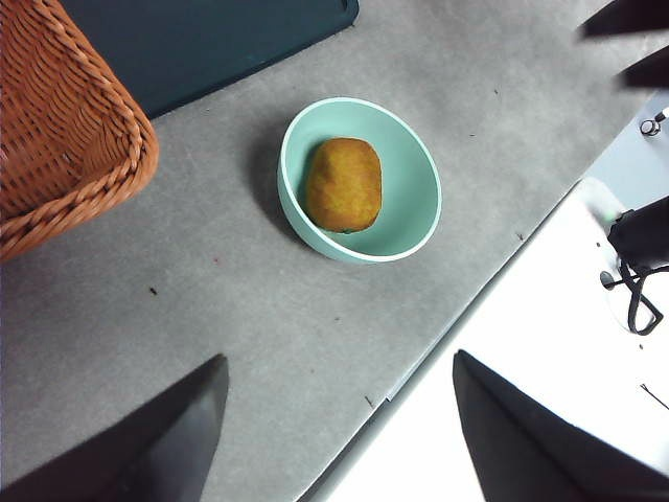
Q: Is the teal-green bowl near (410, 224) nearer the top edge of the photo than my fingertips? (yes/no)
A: Yes
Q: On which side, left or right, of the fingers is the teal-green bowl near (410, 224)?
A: Right
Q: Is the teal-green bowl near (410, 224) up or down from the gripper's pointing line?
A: Down
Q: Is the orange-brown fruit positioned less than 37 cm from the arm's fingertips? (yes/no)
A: Yes
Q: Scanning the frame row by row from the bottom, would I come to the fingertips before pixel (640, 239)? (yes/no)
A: Yes
